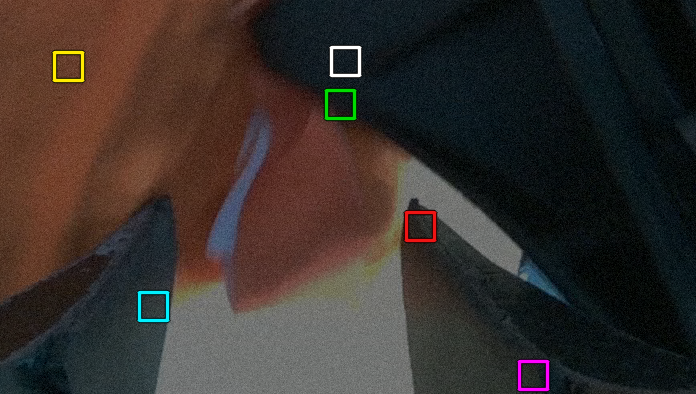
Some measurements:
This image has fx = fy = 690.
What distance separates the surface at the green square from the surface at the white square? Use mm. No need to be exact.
9 millimetres
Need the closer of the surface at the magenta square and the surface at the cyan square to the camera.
the surface at the magenta square
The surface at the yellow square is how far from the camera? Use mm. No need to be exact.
126 millimetres
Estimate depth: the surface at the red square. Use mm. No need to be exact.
130 millimetres
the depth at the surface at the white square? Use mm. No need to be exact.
126 millimetres
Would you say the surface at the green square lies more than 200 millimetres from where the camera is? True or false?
false
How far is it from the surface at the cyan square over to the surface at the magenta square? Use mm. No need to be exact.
71 millimetres
